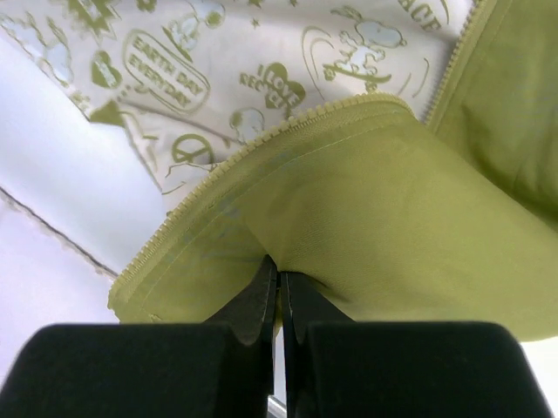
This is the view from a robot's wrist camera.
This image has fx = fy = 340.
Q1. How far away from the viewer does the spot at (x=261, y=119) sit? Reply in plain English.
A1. The photo places the spot at (x=261, y=119) at a depth of 10.0 inches.

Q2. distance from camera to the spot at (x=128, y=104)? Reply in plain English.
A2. The spot at (x=128, y=104) is at a depth of 10.6 inches.

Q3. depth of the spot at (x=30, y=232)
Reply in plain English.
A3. Along the camera's viewing axis, the spot at (x=30, y=232) is 12.4 inches out.

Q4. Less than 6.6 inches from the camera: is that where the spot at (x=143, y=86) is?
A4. no

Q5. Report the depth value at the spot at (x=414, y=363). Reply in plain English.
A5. The spot at (x=414, y=363) appears at a camera distance of 1.2 inches.

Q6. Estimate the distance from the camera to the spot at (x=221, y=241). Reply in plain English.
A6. Along the camera's viewing axis, the spot at (x=221, y=241) is 5.0 inches out.

